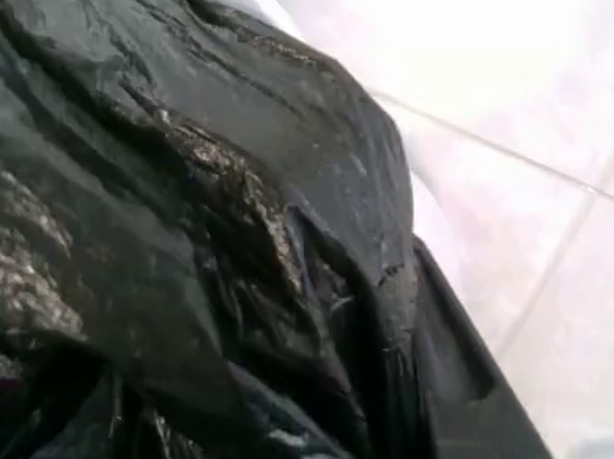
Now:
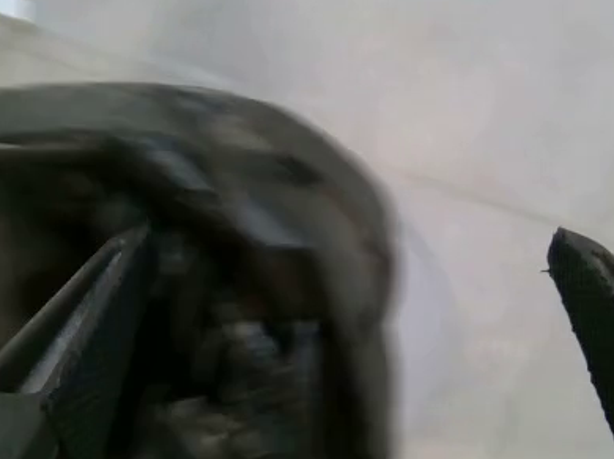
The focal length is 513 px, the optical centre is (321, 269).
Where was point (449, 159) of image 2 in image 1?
[464, 103]
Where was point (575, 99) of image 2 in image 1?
[601, 57]
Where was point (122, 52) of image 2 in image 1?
out of view
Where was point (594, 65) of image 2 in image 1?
out of view
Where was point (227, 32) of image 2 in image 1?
out of view
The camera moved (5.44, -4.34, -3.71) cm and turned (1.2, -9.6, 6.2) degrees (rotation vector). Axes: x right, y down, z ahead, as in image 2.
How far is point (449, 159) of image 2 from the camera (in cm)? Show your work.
Same point in image 1: (464, 103)
Lens distortion: small
With the camera's turn undone = (464, 103) rotated by (-1.2, 9.6, -6.2) degrees = (541, 85)
Parallax in x = 541 - 449 = 92 px
Pixels from centre = 541 - 321 = 220 px
Depth = (focal length * move right - pixels from centre * move ahead) / parallax = (513 * 5.44 - 220 * (-3.71)) / 92 = (2790.72 - (-816.2)) / 92 = 3606.92 / 92 = 39.2 cm
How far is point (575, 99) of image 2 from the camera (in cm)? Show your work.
Same point in image 1: (601, 57)
Lens distortion: small
With the camera's turn undone = (601, 57) rotated by (-1.2, 9.6, -6.2) degrees = (693, 10)
Parallax in x = 693 - 575 = 118 px
Pixels from centre = 693 - 321 = 372 px
Depth = (focal length * move right - pixels from centre * move ahead) / parallax = (513 * 5.44 - 372 * (-3.71)) / 118 = (2790.72 - (-1380.12)) / 118 = 4170.84 / 118 = 35.3 cm
